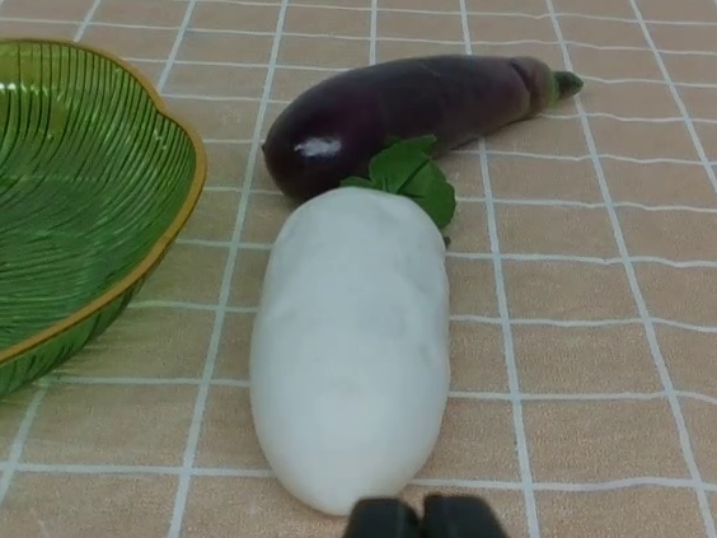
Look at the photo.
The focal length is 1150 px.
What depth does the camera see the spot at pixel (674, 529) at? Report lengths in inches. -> Roughly 12.3 inches.
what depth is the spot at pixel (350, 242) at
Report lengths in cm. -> Its depth is about 33.8 centimetres.
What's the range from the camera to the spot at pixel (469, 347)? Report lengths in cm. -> I'd estimate 37.7 centimetres.
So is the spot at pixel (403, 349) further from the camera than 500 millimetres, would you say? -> no
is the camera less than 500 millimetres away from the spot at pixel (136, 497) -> yes
